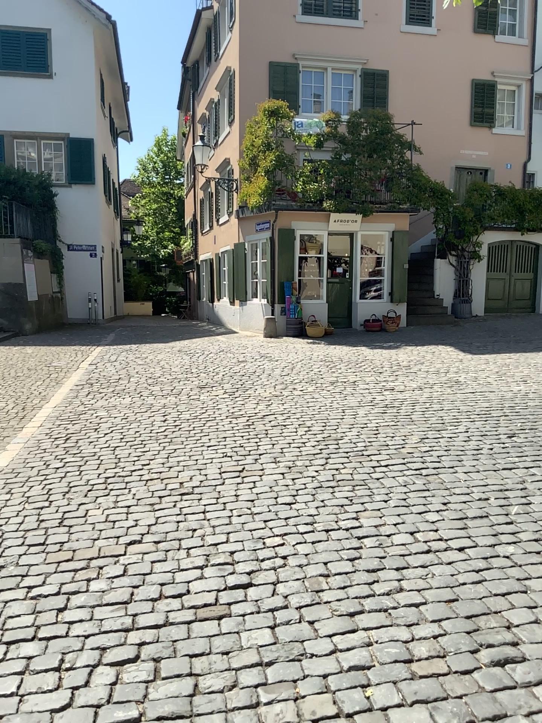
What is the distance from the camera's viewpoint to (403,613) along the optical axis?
275 centimetres

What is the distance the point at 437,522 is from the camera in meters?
3.67

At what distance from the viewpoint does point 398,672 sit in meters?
2.35

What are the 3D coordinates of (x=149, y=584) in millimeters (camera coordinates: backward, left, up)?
(-3090, 629, -1155)

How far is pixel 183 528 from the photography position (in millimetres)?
3799

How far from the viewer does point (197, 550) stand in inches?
136

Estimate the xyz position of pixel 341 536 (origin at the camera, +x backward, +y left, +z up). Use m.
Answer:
(-3.54, -0.41, -1.04)

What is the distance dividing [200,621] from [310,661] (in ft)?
1.87

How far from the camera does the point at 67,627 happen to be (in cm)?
272

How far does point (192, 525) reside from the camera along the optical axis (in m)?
3.83

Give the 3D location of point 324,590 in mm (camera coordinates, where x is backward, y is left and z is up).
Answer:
(-2961, -258, -1135)

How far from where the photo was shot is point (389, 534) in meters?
3.56

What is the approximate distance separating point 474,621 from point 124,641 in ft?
5.06

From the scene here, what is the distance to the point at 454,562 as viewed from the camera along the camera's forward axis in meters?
3.20
